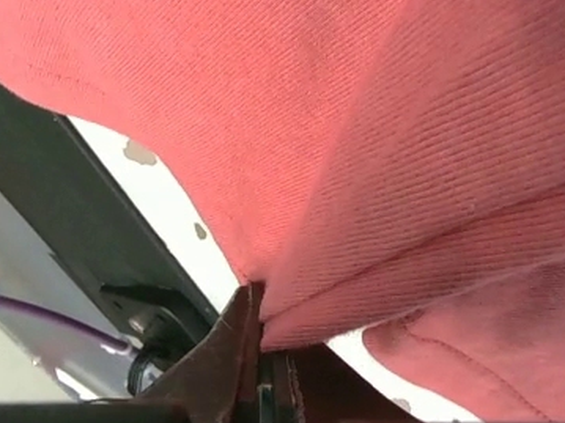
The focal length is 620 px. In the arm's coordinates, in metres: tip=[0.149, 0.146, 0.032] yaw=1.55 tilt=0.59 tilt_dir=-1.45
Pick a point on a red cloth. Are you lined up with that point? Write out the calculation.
Red cloth: at (443, 79)
Where the gripper would land: (317, 234)
Offset right in the image ≈ 0.024 m
Offset up in the image ≈ 0.076 m
Image right, in the arm's axes = (cos(yaw), sin(yaw)) = (cos(1.55), sin(1.55)) = (0.021, 1.000)
Image up, in the arm's axes = (-sin(yaw), cos(yaw)) = (-1.000, 0.021)
Move = offset right × image right + offset up × image up = 0.024 × (0.021, 1.000) + 0.076 × (-1.000, 0.021) = (-0.075, 0.026) m
Goal = tip + move = (0.149, 0.146) + (-0.075, 0.026) = (0.074, 0.172) m
Length of the move = √((-0.075)² + 0.026²) = 0.079 m
Lined up (within 0.02 m)? 0.079 ≥ 0.02, so no
